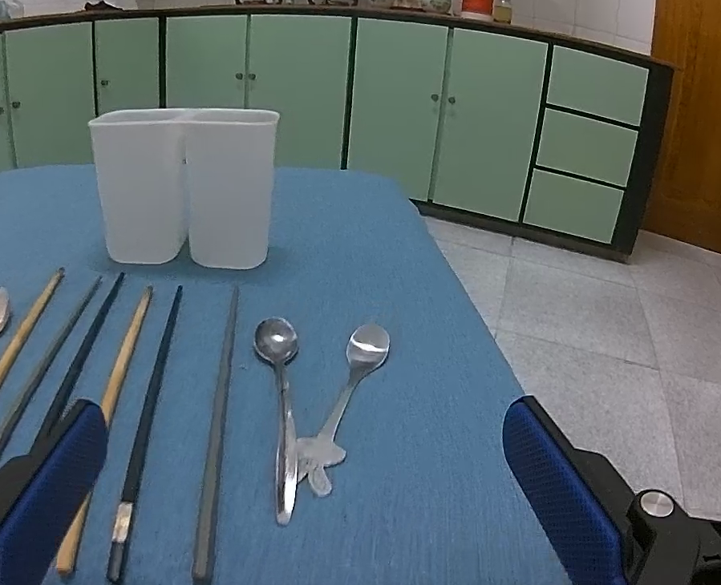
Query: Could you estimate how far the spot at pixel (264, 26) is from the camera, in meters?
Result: Approx. 1.790 m.
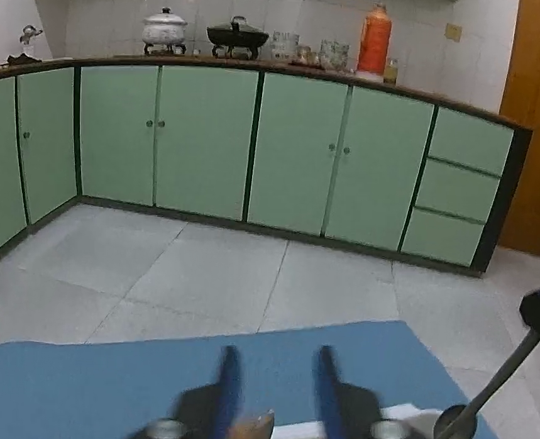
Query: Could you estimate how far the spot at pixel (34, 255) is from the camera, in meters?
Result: Approx. 1.457 m.
